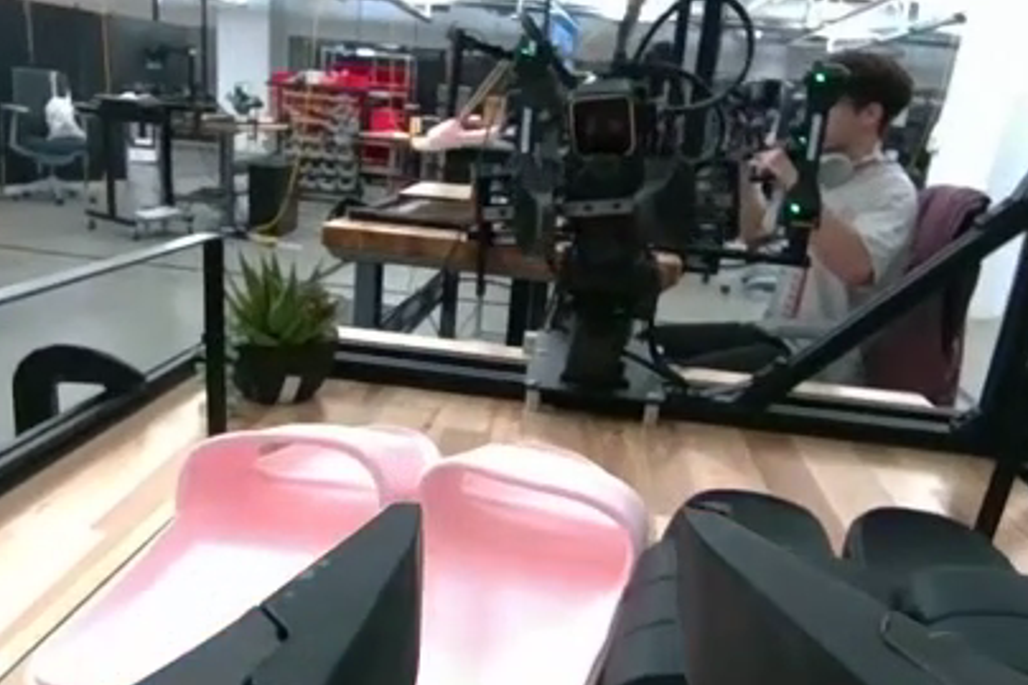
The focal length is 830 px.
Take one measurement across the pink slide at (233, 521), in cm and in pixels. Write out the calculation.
Actual size ≈ 15.7 cm
Edges: (32, 659), (370, 428)
Size in the image = sqrt((370 - 32)^2 + (659 - 428)^2) = 409 px
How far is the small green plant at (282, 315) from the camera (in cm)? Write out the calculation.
Actual size ≈ 6.3 cm
Edges: (282, 268), (282, 345)
Size in the image = 345 - 268 = 77 px
Depth = focal length * actual size / size in the image = 830 * 6.3 / 77 = 67.9 cm
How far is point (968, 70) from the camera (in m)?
3.728
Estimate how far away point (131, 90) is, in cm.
459.9
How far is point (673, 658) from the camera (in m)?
0.262
